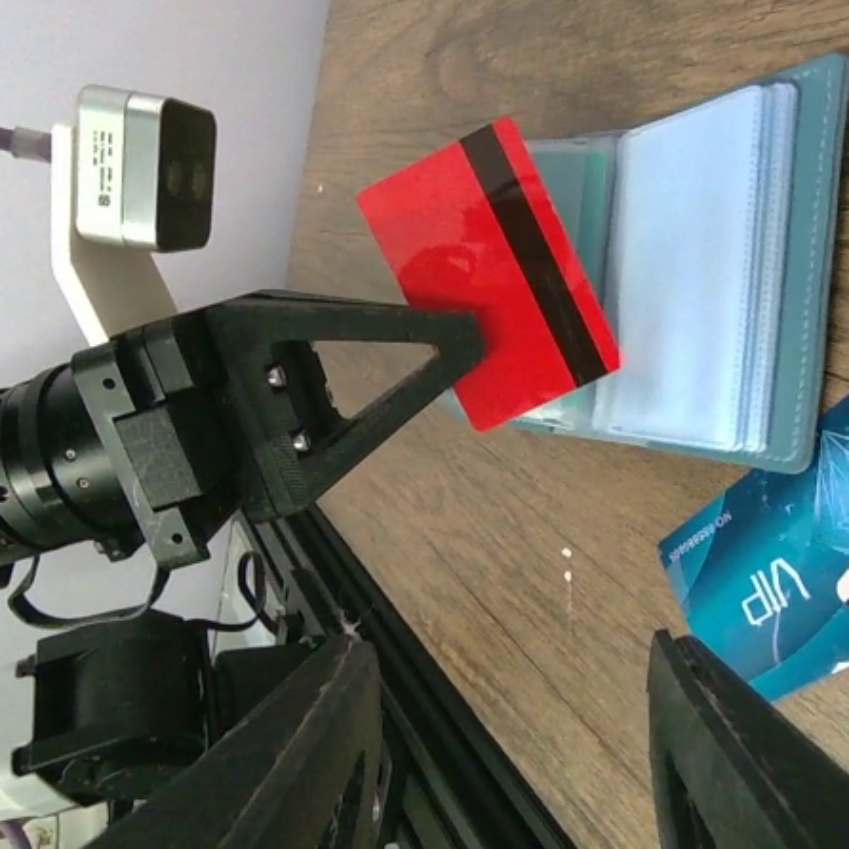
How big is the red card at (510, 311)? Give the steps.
Actual size ≈ 8.3 cm
Endpoints: (432, 154), (554, 398)
Apparent size = √((554 - 432)² + (398 - 154)²) = 273 px
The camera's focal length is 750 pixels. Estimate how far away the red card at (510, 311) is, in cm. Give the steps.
Depth = focal length × actual size / apparent size = 750 × 8.3 / 273 = 22.8 cm
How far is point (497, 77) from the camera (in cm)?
33.4
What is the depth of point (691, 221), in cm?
21.0
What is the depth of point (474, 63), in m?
0.35
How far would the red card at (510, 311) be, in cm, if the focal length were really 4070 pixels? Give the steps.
Depth = focal length × actual size / apparent size = 4070 × 8.3 / 273 = 123.7 cm
